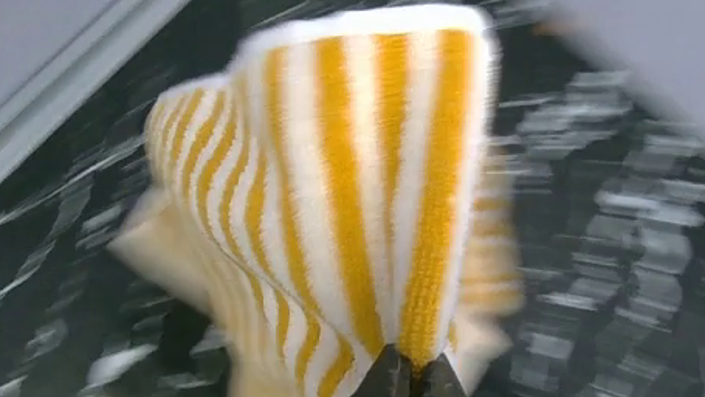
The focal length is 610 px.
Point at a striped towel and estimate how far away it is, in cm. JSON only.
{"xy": [326, 207], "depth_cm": 14.4}
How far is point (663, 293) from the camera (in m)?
0.46
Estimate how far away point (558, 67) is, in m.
0.47
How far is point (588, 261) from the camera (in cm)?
44.4
